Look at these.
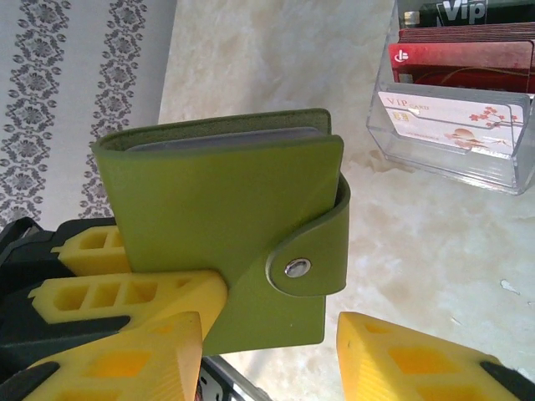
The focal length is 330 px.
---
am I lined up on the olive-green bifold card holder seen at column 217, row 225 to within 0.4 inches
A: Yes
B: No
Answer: B
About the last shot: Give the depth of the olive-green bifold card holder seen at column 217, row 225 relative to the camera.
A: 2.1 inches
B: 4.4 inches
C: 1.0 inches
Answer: B
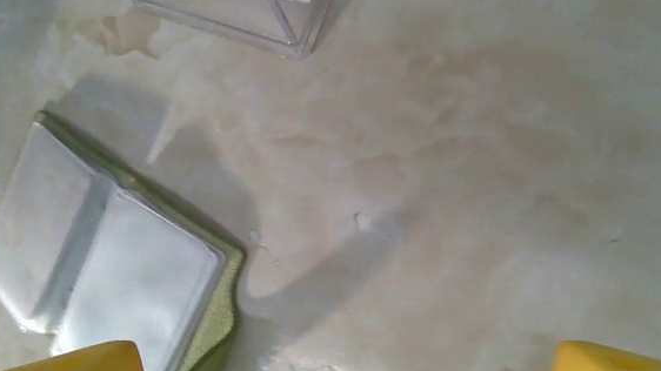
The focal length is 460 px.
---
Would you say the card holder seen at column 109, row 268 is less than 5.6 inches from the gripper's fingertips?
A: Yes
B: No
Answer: B
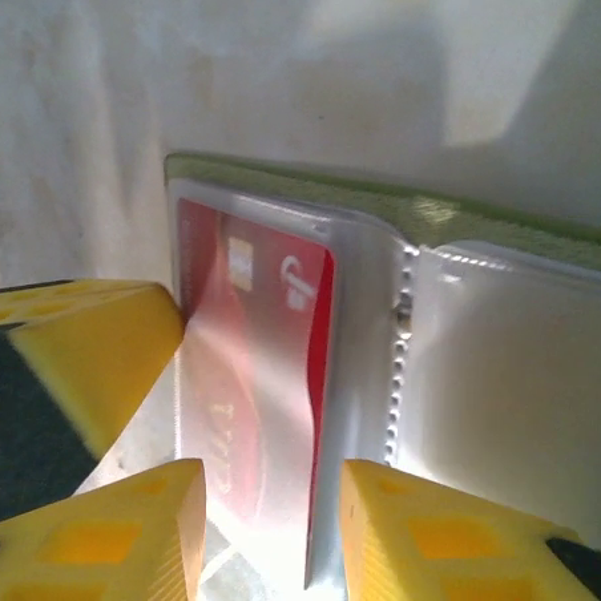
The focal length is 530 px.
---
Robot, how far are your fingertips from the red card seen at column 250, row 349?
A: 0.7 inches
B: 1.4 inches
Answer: B
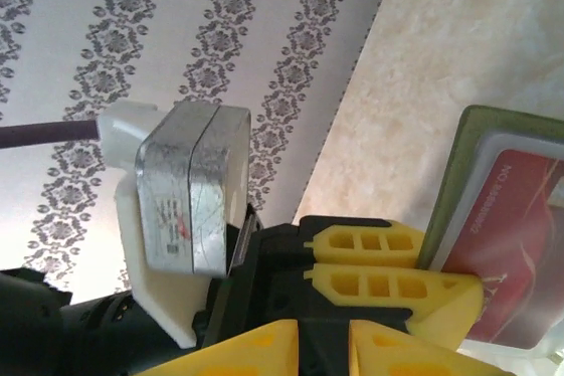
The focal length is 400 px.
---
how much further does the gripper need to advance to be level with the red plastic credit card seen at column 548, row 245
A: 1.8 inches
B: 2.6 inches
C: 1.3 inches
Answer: A
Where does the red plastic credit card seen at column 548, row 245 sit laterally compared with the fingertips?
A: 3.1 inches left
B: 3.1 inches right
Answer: B
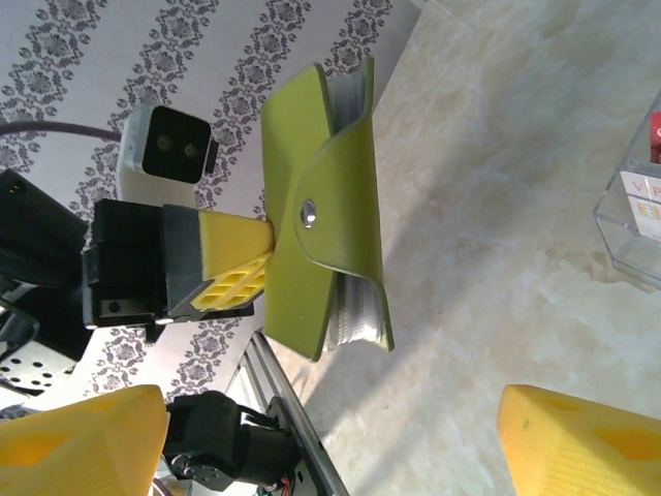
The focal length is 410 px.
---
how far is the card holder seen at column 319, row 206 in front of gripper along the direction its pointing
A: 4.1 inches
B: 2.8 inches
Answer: B
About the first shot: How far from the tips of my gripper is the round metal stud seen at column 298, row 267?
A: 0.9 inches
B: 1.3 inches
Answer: B
